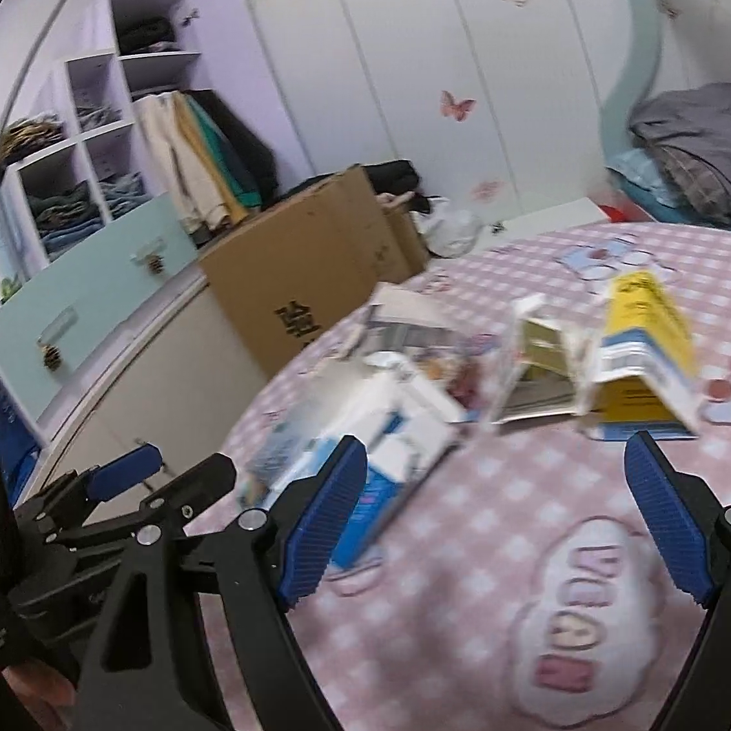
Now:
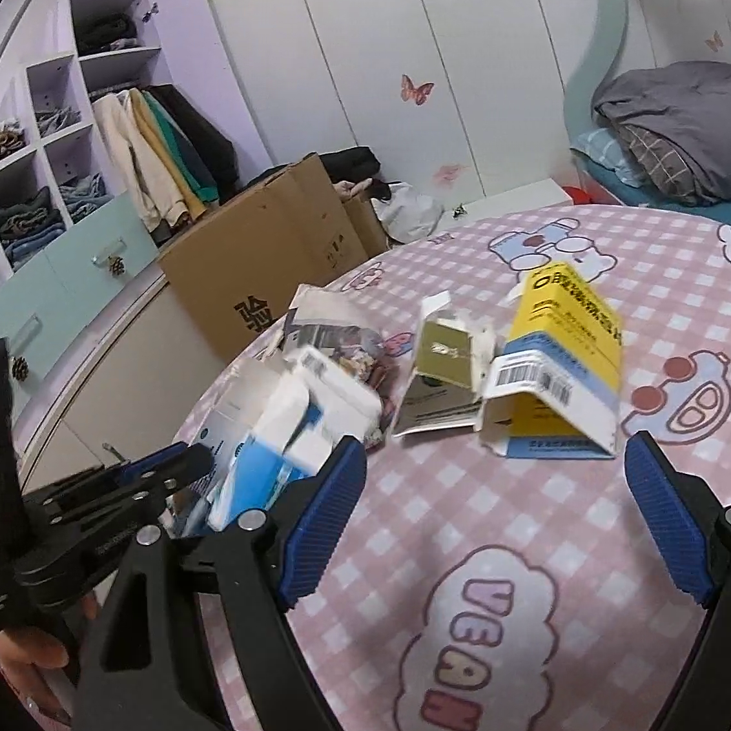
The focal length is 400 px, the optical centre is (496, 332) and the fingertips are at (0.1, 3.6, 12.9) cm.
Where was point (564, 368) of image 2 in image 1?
[660, 359]
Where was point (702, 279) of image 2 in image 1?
out of view
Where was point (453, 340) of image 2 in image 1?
[547, 336]
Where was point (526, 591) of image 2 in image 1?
[632, 554]
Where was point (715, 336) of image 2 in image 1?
out of view
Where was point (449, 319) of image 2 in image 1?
[540, 319]
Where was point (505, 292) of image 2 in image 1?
[579, 299]
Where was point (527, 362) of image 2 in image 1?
[632, 351]
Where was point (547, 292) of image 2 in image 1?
[637, 295]
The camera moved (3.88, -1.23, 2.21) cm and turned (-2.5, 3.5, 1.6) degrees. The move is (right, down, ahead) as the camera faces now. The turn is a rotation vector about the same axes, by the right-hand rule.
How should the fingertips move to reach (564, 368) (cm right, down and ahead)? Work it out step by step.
Same point in image 1: (660, 359)
Lens distortion: too large to triangulate
Depth by eye ~ 16.3 cm
Right of the camera = (x - centre x) * depth / focal length = (564 - 496) * 16.3 / 400 = 2.8 cm
Down from the camera = (y - centre y) * depth / focal length = (368 - 332) * 16.3 / 400 = 1.5 cm
From the fingertips = (right, down, depth) - fingertips = (2.8, 1.5, 16.3) - (0.1, 3.6, 12.9) = (2.7, -2.1, 3.4) cm
Between the fingers? no
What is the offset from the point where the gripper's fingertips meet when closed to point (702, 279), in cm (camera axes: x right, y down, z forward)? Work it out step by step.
Same point in image 1: out of view, so can't triangulate
Depth by eye ~ 23.4 cm
Right of the camera ~ 13.4 cm
Down from the camera ~ -3.4 cm
From the fingertips = (right, down, depth) - fingertips = (13.4, -3.4, 23.4) - (0.1, 3.6, 12.9) = (13.3, -7.0, 10.5) cm
Between the fingers? no
